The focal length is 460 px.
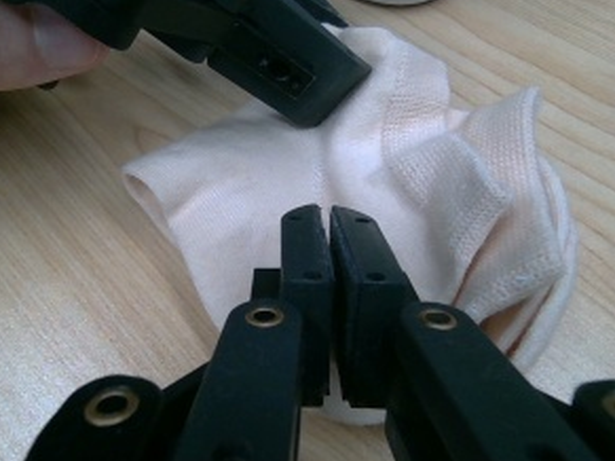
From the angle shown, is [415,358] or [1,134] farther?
[1,134]

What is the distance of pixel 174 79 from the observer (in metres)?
0.15

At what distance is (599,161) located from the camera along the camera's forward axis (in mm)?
139

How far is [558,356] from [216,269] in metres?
0.08

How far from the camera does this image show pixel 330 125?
0.393ft

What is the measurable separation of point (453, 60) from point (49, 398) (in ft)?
0.52

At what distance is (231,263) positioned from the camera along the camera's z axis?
10.1cm

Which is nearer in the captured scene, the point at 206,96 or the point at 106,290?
the point at 106,290

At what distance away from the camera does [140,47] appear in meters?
0.16

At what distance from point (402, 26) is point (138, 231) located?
4.62 inches

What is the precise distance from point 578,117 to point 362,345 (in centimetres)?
11.9

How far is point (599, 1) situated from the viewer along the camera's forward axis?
6.91 inches

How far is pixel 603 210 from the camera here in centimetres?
13.1

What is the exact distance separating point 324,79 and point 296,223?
3.9 centimetres

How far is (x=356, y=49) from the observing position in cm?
12.4

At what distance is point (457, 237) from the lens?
0.302 feet

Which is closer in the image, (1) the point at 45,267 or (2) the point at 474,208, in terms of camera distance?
(2) the point at 474,208

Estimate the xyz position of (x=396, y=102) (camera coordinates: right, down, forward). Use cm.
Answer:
(2.2, -3.3, 11.8)

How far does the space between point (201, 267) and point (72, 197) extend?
5.7 centimetres

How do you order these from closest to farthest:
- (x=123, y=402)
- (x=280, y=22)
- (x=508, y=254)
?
(x=123, y=402)
(x=508, y=254)
(x=280, y=22)

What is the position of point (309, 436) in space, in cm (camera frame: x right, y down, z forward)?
(0.0, 4.5, 10.1)

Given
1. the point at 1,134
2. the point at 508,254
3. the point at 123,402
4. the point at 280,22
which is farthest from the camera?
the point at 1,134

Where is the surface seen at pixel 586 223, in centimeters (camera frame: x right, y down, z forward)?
(7.6, -0.2, 12.9)
